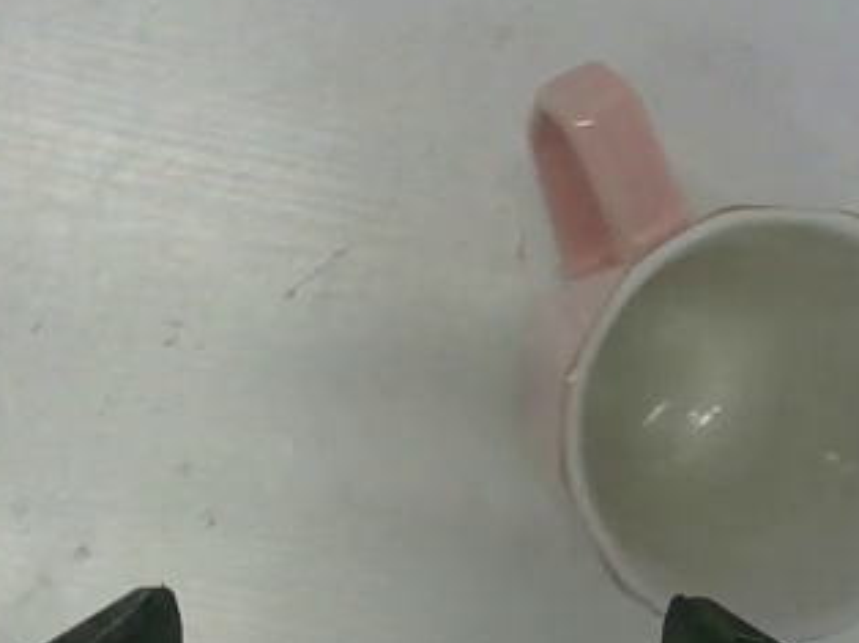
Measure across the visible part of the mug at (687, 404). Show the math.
Physical size: about 7.2 cm
Edge pixels: (600, 554), (800, 212)
Size in pixels = sqrt((800 - 600)^2 + (554 - 212)^2) = 396 px
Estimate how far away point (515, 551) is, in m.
0.317
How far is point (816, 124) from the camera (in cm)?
30.2
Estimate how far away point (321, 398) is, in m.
0.304
